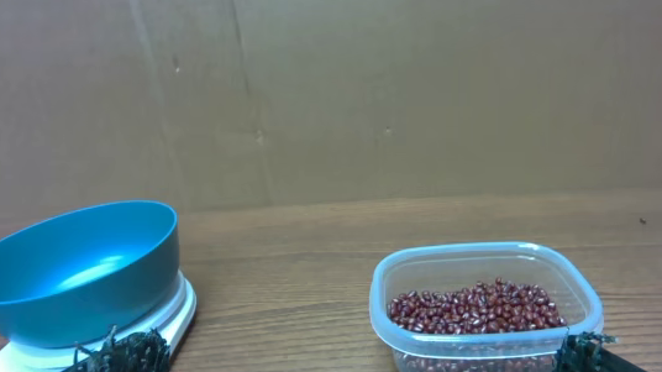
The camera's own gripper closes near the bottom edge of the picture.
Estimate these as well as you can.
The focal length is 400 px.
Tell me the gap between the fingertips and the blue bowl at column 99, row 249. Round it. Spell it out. forty-three centimetres
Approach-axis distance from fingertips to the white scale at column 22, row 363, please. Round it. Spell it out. seventeen centimetres
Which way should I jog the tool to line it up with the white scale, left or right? left
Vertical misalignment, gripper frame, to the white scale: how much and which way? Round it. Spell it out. eighteen centimetres down
